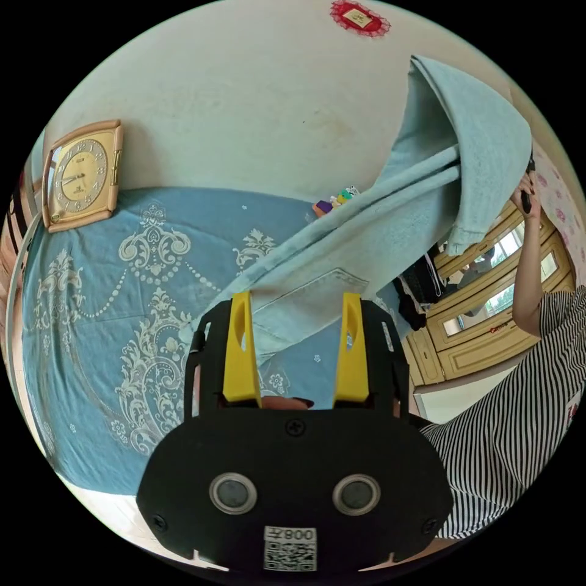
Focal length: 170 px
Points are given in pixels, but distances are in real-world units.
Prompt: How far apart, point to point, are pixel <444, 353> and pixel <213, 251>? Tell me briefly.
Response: The distance of pixel <444, 353> from pixel <213, 251> is about 1.955 m.

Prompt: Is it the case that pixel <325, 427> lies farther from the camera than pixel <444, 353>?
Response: no

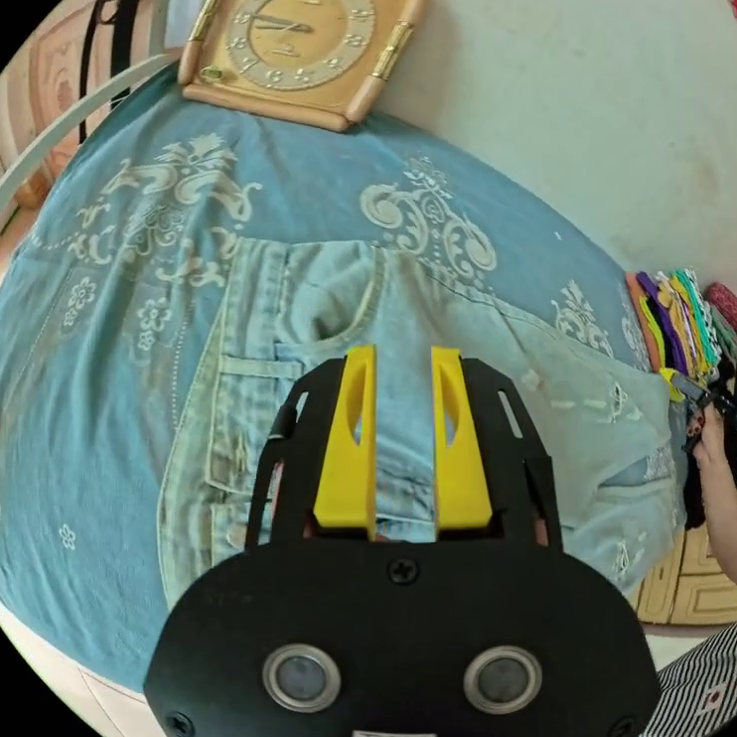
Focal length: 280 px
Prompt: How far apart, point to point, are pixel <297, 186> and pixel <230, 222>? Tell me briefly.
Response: The distance of pixel <297, 186> from pixel <230, 222> is about 0.103 m.

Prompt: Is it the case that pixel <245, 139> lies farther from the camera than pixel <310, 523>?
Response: yes

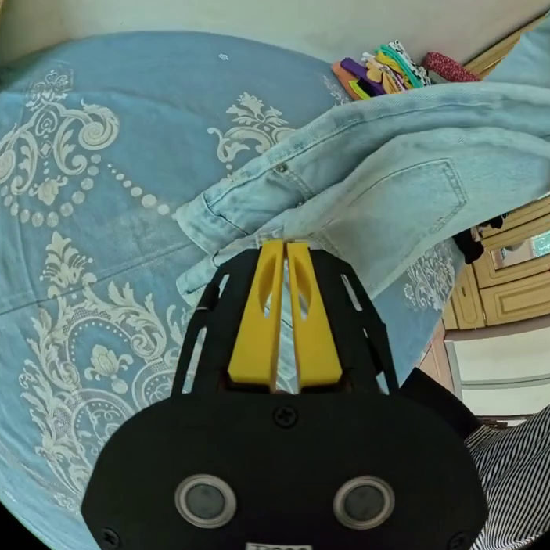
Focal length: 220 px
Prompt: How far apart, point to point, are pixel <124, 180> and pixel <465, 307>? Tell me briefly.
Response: The distance of pixel <124, 180> from pixel <465, 307> is about 2.075 m.

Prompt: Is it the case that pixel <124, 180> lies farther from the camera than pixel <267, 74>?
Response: no

